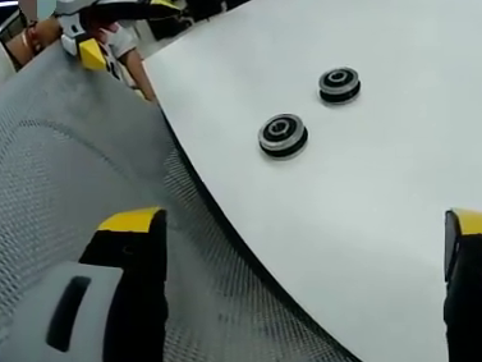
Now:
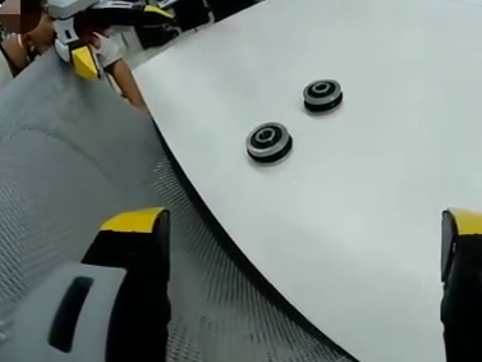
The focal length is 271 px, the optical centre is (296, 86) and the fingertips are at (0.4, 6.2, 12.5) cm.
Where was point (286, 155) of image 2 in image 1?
[301, 148]
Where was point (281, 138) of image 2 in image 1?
[296, 131]
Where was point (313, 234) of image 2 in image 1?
[328, 233]
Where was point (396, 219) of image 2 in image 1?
[413, 216]
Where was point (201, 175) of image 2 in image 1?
[211, 170]
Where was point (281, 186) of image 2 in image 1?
[295, 180]
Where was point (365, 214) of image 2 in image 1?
[382, 211]
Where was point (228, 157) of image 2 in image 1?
[240, 151]
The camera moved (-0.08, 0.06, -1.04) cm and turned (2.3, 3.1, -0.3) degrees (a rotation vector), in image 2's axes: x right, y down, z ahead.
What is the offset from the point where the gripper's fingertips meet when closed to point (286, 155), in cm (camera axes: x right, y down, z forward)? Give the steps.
Match in image 1: (301, 148)
Lens distortion: small
Without the rotation = (301, 148) rotated by (-2.3, -3.1, 0.3) degrees = (286, 160)
Parallax in y = 160 - 155 = 5 px, too small to triangulate
Depth by eye ≈ 24.9 cm
Right of the camera ≈ -0.9 cm
Down from the camera ≈ 6.5 cm
From the fingertips = (right, down, depth) - fingertips = (-0.9, 6.5, 24.9) - (0.4, 6.2, 12.5) = (-1.3, 0.3, 12.4) cm
Between the fingers? no
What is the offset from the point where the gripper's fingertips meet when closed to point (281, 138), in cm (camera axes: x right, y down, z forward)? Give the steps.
Match in image 1: (296, 131)
Lens distortion: small
Without the rotation = (296, 131) rotated by (-2.3, -3.1, 0.3) degrees = (281, 142)
Parallax in y = 142 - 138 = 4 px, too small to triangulate
Depth by eye ≈ 24.5 cm
Right of the camera = (x - centre x) · depth / focal length = (281 - 296) · 24.5 / 271 = -1.4 cm
Down from the camera = (y - centre y) · depth / focal length = (138 - 86) · 24.5 / 271 = 4.7 cm
From the fingertips = (right, down, depth) - fingertips = (-1.4, 4.7, 24.5) - (0.4, 6.2, 12.5) = (-1.8, -1.5, 12.0) cm
Between the fingers? no
